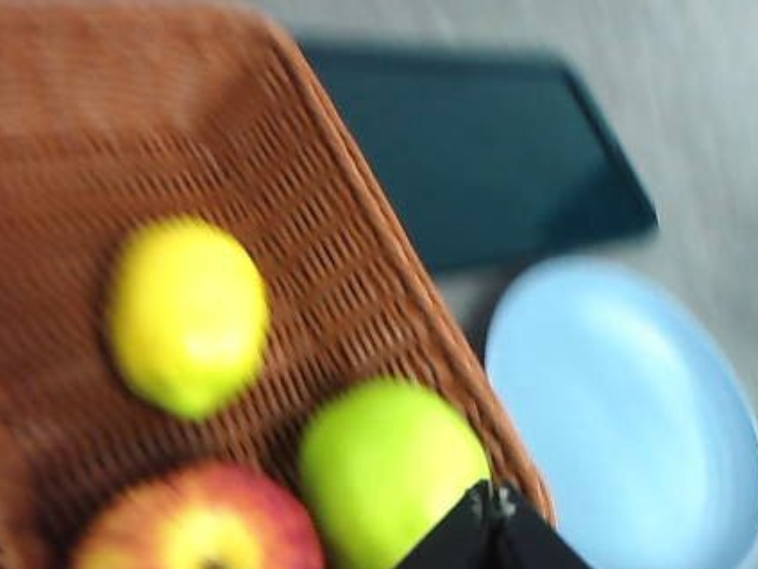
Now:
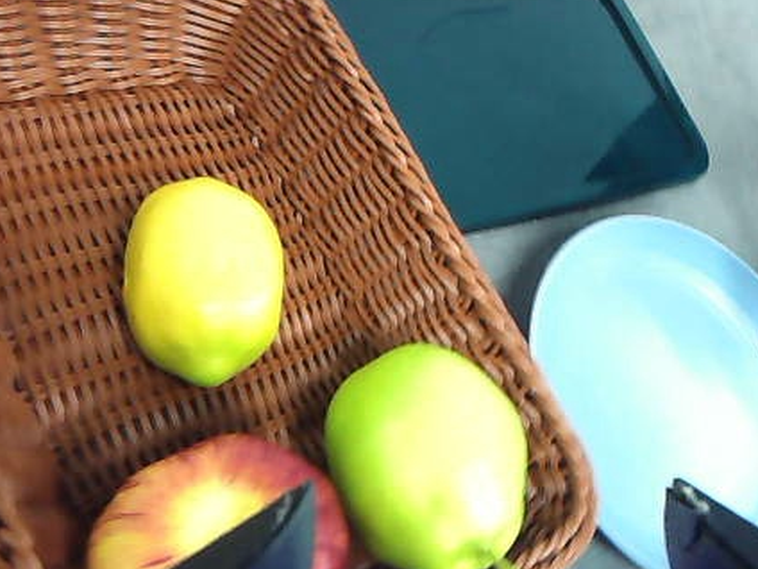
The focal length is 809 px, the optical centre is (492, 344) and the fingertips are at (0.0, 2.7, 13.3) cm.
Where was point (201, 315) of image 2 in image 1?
[185, 350]
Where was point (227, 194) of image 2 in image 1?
[213, 236]
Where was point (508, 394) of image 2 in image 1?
[472, 428]
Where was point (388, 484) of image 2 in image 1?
[362, 512]
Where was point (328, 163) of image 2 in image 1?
[305, 211]
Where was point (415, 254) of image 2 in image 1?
[387, 299]
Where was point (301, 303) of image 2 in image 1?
[274, 341]
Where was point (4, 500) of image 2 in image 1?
out of view
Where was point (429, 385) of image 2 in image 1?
[402, 419]
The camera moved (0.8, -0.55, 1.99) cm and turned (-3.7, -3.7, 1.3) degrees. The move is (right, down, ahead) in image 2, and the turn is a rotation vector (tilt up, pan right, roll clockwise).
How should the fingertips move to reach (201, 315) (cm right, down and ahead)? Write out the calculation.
Same point in image 1: (185, 350)
Lens distortion: small
Corrected for the turn = (185, 350) rotated by (3.7, 3.7, -1.3) degrees = (243, 304)
Shift in x = 243 − 201 = 42 px
Pixels from centre = 243 − 492 = -249 px
Depth = (focal length × move right − pixels from centre × move ahead) ÷ shift = (809 × 0.8 − (-249) × 1.99) ÷ 42 = (647.2 − (-495.51)) ÷ 42 = 1142.71 ÷ 42 = 27.2 cm
Right of the camera = (x − centre x) × depth ÷ focal length = (201 − 492) × 27.2 ÷ 809 = -9.8 cm
Down from the camera = (y − centre y) × depth ÷ focal length = (315 − 344) × 27.2 ÷ 809 = -1.0 cm
Offset = (right, down, depth) − fingertips = (-9.8, -1.0, 27.2) − (0.0, 2.7, 13.3) = (-9.8, -3.7, 13.9) cm
Between the fingers? no
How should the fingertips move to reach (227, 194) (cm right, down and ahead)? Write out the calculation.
Same point in image 1: (213, 236)
Lens distortion: small
Corrected for the turn = (213, 236) rotated by (3.7, 3.7, -1.3) degrees = (265, 191)
Shift in x = 265 − 227 = 38 px
Pixels from centre = 265 − 492 = -227 px
Depth = (focal length × move right − pixels from centre × move ahead) ÷ shift = (809 × 0.8 − (-227) × 1.99) ÷ 38 = (647.2 − (-451.73)) ÷ 38 = 1098.93 ÷ 38 = 28.9 cm
Right of the camera = (x − centre x) × depth ÷ focal length = (227 − 492) × 28.9 ÷ 809 = -9.5 cm
Down from the camera = (y − centre y) × depth ÷ focal length = (194 − 344) × 28.9 ÷ 809 = -5.4 cm
Offset = (right, down, depth) − fingertips = (-9.5, -5.4, 28.9) − (0.0, 2.7, 13.3) = (-9.5, -8.1, 15.6) cm
Between the fingers? no
